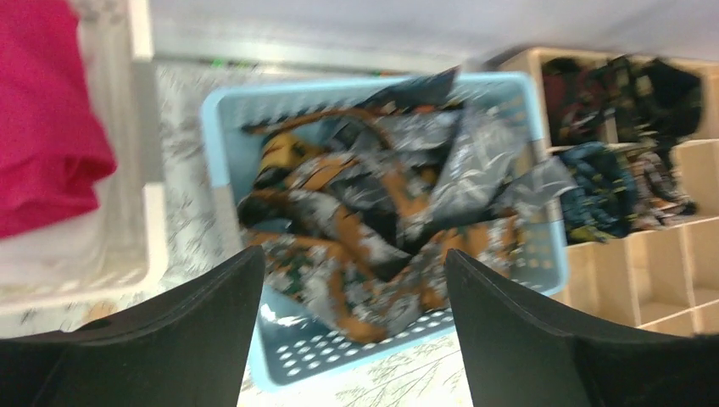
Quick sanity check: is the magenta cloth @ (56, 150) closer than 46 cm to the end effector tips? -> yes
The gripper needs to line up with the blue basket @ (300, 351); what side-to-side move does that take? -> For the blue basket: 4.7 cm to the left.
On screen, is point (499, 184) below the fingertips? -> No.
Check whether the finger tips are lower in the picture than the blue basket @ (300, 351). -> No.
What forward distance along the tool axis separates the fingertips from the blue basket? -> Roughly 1.9 cm ahead of the tips.
